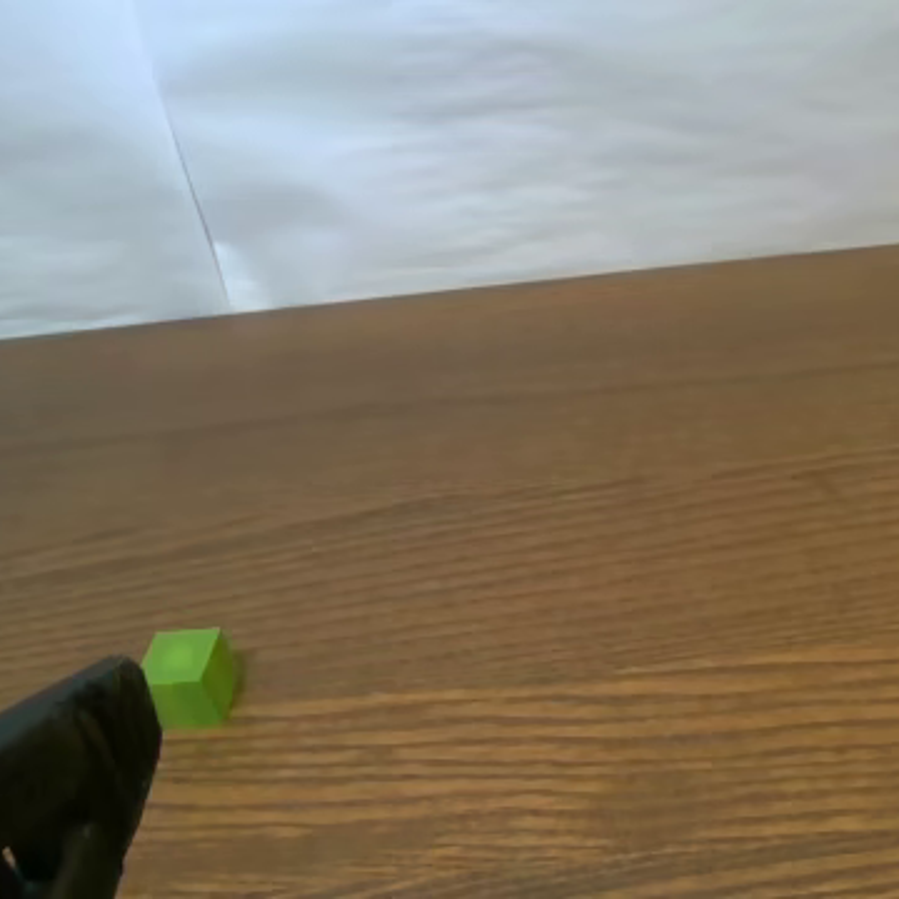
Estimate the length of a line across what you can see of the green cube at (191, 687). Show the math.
Actual span ≈ 3.6 cm
Opposite edges: (186, 630), (195, 727)
Apparent span = √((195 − 186)² + (727 − 630)²) = 97 px
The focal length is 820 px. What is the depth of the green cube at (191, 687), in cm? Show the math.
Depth = focal length × actual span ÷ apparent span = 820 × 3.6 ÷ 97 = 30.4 cm
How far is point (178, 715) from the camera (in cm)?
30.4
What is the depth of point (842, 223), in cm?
60.6
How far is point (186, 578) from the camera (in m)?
0.38
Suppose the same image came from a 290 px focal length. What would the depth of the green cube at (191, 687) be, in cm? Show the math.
Depth = focal length × actual span ÷ apparent span = 290 × 3.6 ÷ 97 = 10.8 cm
